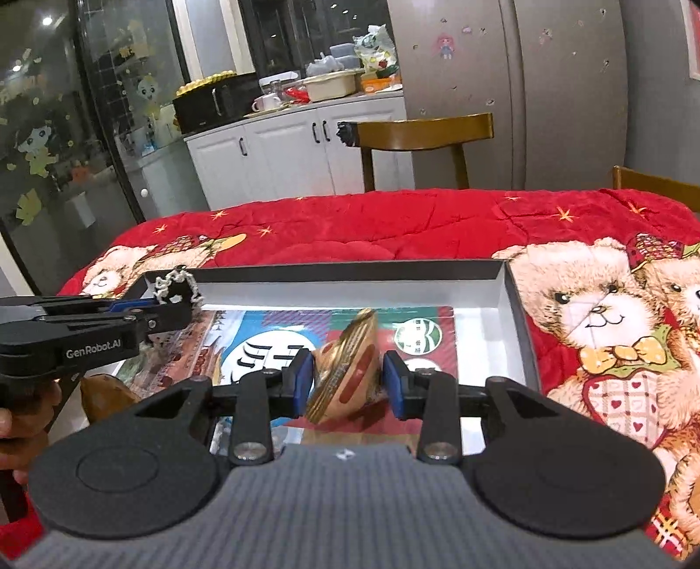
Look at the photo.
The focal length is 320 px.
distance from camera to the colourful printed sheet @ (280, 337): 0.23m
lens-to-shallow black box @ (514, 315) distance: 0.17m
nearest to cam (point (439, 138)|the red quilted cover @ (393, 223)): the red quilted cover @ (393, 223)
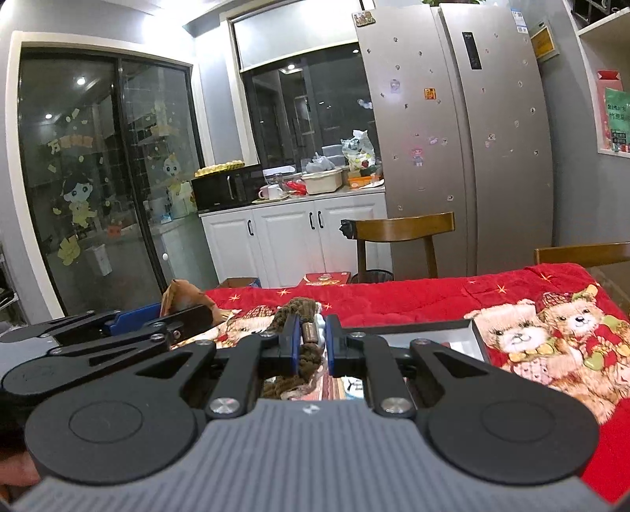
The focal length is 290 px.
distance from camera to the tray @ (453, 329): 0.38m
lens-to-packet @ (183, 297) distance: 0.19m
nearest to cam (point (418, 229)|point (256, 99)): point (418, 229)
